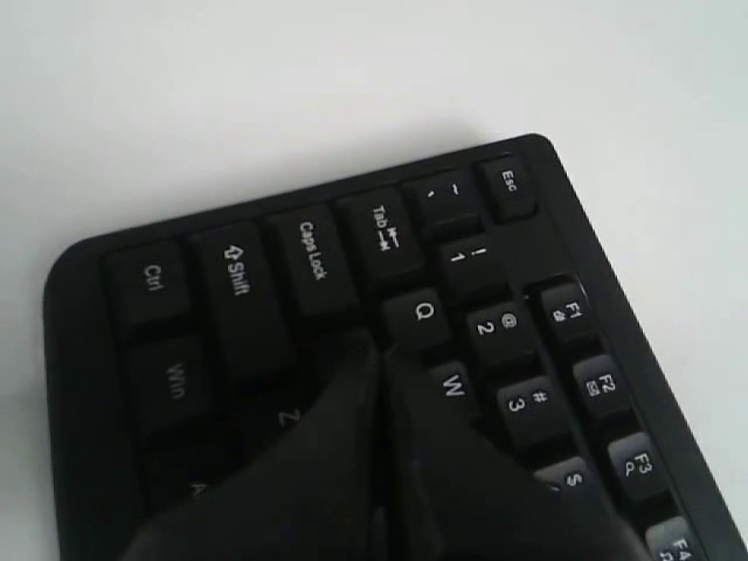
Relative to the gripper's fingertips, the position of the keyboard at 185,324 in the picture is higher.
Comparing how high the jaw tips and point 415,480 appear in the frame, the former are higher.
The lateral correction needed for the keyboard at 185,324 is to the left.
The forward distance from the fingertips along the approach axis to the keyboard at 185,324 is 19 mm.
